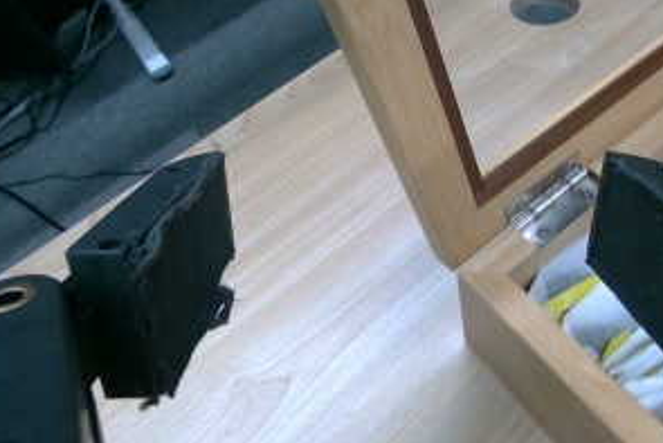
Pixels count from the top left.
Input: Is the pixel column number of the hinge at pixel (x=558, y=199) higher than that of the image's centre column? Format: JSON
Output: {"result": "yes"}
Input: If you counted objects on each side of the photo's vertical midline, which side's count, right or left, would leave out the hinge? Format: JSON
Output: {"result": "left"}
